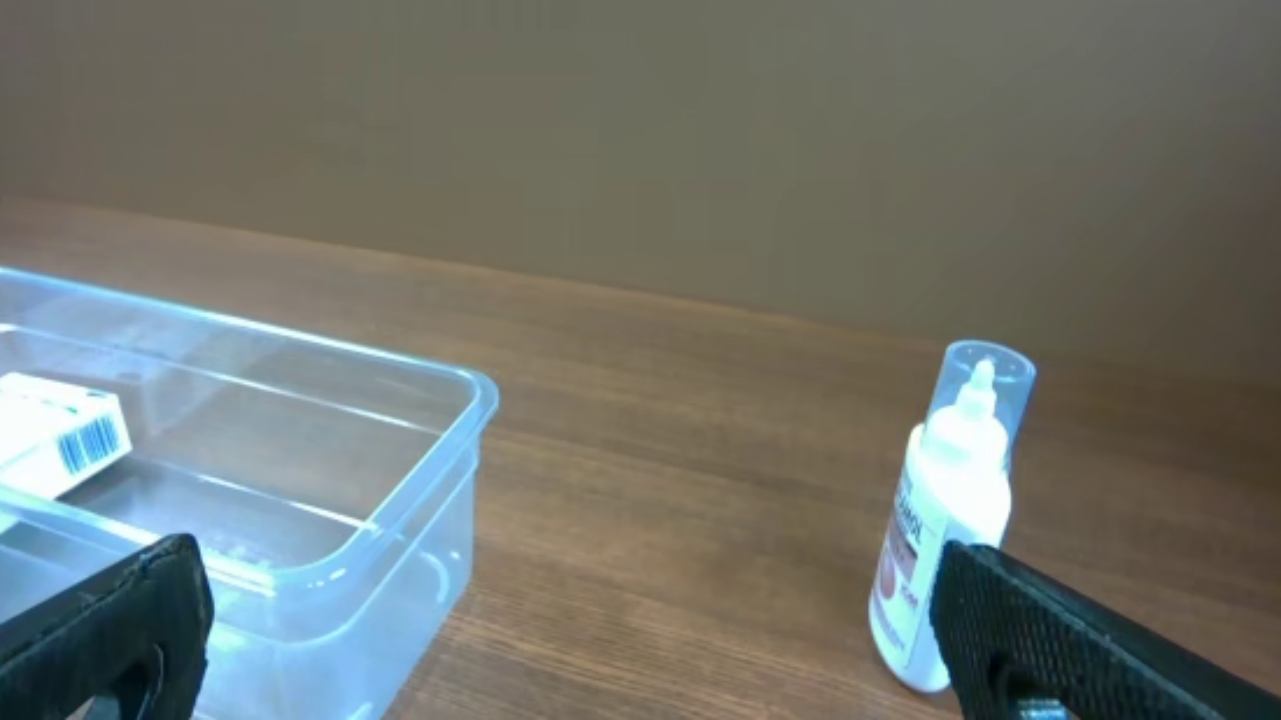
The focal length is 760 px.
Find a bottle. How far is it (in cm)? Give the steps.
Pixel: (953, 499)
Endpoints: (895, 502), (1004, 529)
Size in the image = sqrt((1004 - 895)^2 + (529 - 502)^2) = 112 px
True size ≈ 4.0 cm
Depth = focal length * true size / size in the image = 760 * 4.0 / 112 = 27.1 cm
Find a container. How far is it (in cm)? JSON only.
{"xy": [301, 460], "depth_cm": 37.1}
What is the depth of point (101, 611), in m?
0.073
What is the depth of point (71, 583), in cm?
24.9
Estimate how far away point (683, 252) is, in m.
0.633
